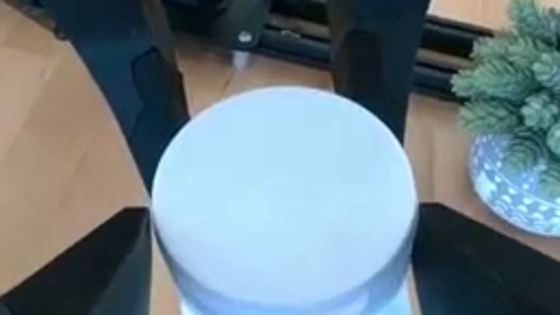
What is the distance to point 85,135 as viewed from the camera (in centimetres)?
44.0

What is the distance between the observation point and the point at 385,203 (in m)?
0.101

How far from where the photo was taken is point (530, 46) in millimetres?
391

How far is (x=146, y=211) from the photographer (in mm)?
103

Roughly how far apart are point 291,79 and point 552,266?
433mm

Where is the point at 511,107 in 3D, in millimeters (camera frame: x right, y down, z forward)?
(127, -28, 395)

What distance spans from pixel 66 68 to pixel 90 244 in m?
0.415

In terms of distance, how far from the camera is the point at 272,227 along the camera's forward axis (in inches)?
3.91

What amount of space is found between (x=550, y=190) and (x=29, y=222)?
0.951 feet

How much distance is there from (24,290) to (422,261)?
0.061m

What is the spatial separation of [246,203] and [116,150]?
1.150 feet

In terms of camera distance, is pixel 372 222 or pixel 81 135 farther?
pixel 81 135

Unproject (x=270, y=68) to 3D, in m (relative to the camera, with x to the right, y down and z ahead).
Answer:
(-0.008, -0.066, 0.515)

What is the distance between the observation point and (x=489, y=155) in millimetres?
429

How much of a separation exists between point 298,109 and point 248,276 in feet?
0.091

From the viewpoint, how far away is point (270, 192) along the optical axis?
0.102 metres

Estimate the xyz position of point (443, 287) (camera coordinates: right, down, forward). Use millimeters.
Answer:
(23, 18, 102)

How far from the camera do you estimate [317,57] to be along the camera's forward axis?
0.518 metres

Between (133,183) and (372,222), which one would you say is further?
(133,183)

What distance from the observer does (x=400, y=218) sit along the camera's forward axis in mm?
100
